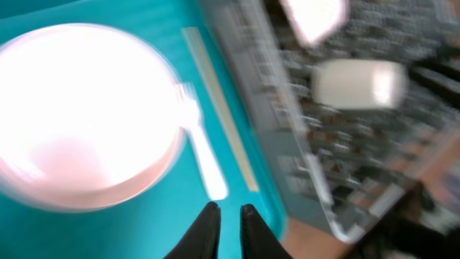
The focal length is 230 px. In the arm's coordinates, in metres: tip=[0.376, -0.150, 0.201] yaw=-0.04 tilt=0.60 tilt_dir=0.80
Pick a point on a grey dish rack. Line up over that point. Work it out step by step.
Grey dish rack: pixel (329, 147)
Spot straight below the gripper: (159, 154)
Gap right in the picture: about 0.267 m
Gap up in the picture: about 0.001 m
Picture right, in the arm's axes = (cos(yaw), sin(yaw)) = (cos(-0.04), sin(-0.04)) = (0.999, -0.040)
Picture up, in the arm's axes = (-sin(yaw), cos(yaw)) = (0.040, 0.999)
Move = gap right * picture right + gap up * picture up = 0.267 * (0.999, -0.040) + 0.001 * (0.040, 0.999) = (0.267, -0.010) m
Goal = tip + move = (0.376, -0.150) + (0.267, -0.010) = (0.643, -0.160) m
Distance to move = sqrt(0.267^2 + (-0.010)^2) = 0.267 m
Lined up already (within 0.02 m)? 0.267 >= 0.02, so no
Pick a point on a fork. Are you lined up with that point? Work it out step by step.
Fork: pixel (190, 114)
Spot straight below the gripper: (159, 154)
Gap right in the picture: about 0.037 m
Gap up in the picture: about 0.048 m
Picture right, in the arm's axes = (cos(yaw), sin(yaw)) = (cos(-0.04), sin(-0.04)) = (0.999, -0.040)
Picture up, in the arm's axes = (-sin(yaw), cos(yaw)) = (0.040, 0.999)
Move = gap right * picture right + gap up * picture up = 0.037 * (0.999, -0.040) + 0.048 * (0.040, 0.999) = (0.039, 0.046) m
Goal = tip + move = (0.376, -0.150) + (0.039, 0.046) = (0.415, -0.104) m
Distance to move = sqrt(0.039^2 + 0.046^2) = 0.060 m
Lined up (within 0.02 m)? 0.060 >= 0.02, so no
